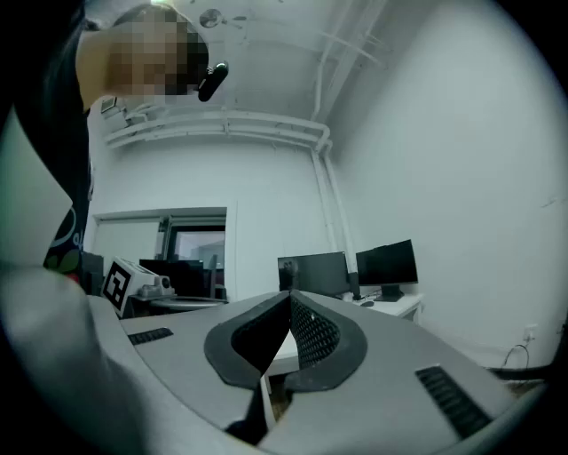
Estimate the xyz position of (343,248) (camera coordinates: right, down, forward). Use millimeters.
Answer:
(607, 248, 1466)

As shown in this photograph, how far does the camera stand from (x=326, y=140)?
1.740m

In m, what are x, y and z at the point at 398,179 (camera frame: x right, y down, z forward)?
(1.051, -0.462, 1.059)

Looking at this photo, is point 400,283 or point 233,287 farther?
point 233,287

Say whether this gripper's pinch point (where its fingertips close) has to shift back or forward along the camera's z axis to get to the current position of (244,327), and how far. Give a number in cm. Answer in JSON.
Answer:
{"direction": "back", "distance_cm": 4.6}

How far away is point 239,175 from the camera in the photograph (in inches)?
58.84

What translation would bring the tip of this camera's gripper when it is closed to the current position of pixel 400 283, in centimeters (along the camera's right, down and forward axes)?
(83.8, 37.0, 68.9)

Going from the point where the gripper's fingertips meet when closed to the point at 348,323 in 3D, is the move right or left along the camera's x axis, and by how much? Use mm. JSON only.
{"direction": "right", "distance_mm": 38}

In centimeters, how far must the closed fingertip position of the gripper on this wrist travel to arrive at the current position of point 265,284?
117.4

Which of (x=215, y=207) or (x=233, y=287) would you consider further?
(x=215, y=207)

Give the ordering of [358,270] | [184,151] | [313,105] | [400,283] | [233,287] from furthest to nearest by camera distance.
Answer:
[313,105], [184,151], [358,270], [233,287], [400,283]

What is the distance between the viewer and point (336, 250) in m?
1.373

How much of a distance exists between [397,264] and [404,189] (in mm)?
694

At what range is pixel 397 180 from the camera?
107.2 centimetres

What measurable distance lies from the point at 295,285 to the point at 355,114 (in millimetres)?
2390

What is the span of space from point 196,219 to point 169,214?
346 mm

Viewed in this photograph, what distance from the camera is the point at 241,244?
4.051 feet

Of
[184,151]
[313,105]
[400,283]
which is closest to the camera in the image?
[400,283]

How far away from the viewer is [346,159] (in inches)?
69.95

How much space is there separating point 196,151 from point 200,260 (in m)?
1.432

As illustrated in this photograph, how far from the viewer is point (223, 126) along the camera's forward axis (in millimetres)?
1363

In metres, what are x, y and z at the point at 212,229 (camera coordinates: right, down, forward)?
(-0.861, 0.035, 1.379)

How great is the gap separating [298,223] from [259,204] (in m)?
0.472

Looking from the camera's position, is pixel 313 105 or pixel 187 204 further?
pixel 313 105

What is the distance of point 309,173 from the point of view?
1.779m

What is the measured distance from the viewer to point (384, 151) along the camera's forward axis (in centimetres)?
117.9

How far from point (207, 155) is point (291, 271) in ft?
5.784
